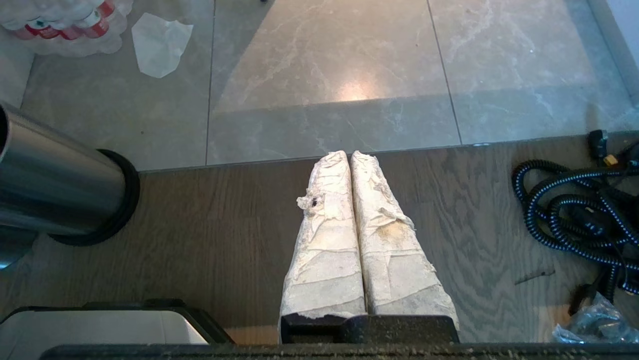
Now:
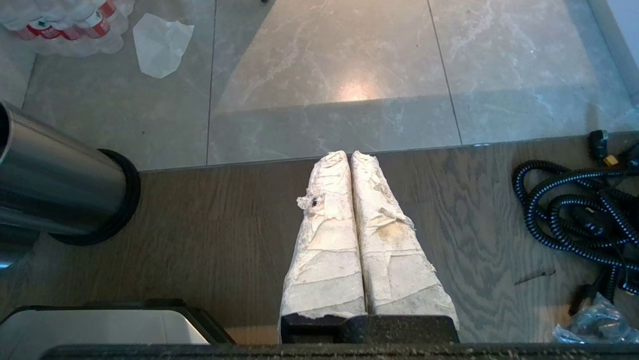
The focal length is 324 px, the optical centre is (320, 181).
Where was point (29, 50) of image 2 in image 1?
[28, 50]
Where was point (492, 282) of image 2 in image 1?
[492, 282]
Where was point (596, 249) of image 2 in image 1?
[595, 249]
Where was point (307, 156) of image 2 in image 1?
[307, 156]
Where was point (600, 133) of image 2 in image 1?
[599, 132]
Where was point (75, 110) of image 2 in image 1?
[74, 110]
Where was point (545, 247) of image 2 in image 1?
[545, 247]
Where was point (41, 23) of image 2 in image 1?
[39, 23]
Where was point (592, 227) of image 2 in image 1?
[591, 227]
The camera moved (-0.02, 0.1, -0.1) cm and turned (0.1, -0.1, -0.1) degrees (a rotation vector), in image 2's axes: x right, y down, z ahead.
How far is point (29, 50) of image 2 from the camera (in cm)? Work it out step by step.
Same point in image 1: (28, 50)
Lens distortion: small
Without the rotation = (28, 50) rotated by (-0.1, 0.1, 0.1) degrees = (29, 50)
Parallax in x = 29 - 29 = 0 px, too small to triangulate
Depth by eye ~ 89.0 cm
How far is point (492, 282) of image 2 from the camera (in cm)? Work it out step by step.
Same point in image 1: (492, 282)
Lens distortion: small
Without the rotation = (492, 282) rotated by (-0.1, 0.1, 0.1) degrees = (493, 283)
Parallax in x = 493 - 492 = 1 px, too small to triangulate
Depth by eye ~ 66.0 cm
